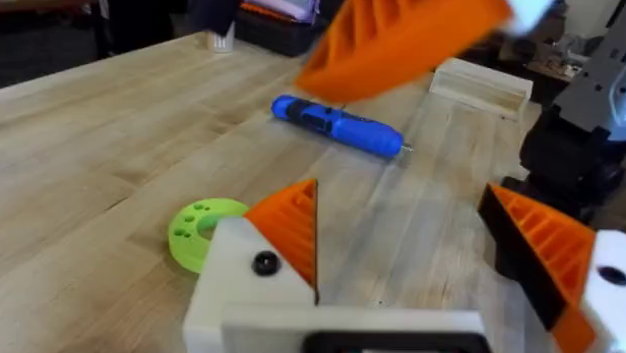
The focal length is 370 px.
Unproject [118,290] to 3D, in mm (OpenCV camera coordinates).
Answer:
(-163, 95, 310)

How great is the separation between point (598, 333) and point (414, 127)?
574mm

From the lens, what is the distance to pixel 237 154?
1.632ft

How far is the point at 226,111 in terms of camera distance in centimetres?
58.6

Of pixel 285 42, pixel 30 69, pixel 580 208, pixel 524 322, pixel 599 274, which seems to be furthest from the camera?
pixel 30 69

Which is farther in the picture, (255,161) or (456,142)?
(456,142)

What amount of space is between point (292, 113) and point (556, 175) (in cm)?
35.2

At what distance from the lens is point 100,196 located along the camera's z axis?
15.47 inches

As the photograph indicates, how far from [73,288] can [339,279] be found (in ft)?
0.754

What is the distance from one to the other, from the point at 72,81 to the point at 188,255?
0.430m

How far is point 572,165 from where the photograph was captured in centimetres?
36.8

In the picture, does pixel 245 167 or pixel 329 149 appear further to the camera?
pixel 329 149

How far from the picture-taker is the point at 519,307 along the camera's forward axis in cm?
36.3

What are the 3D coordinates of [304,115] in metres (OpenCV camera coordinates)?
(-0.013, -0.092, 0.559)

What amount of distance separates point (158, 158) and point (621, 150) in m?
0.499

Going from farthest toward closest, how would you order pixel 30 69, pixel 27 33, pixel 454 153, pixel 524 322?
pixel 27 33 → pixel 30 69 → pixel 454 153 → pixel 524 322

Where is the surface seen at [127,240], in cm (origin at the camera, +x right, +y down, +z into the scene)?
(-17.7, 6.1, 35.3)

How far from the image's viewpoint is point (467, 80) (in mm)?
772

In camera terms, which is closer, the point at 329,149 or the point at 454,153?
the point at 329,149

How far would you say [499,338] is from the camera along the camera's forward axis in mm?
332

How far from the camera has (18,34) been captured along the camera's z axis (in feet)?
8.417

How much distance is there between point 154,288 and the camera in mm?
317

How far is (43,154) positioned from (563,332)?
51.4 cm
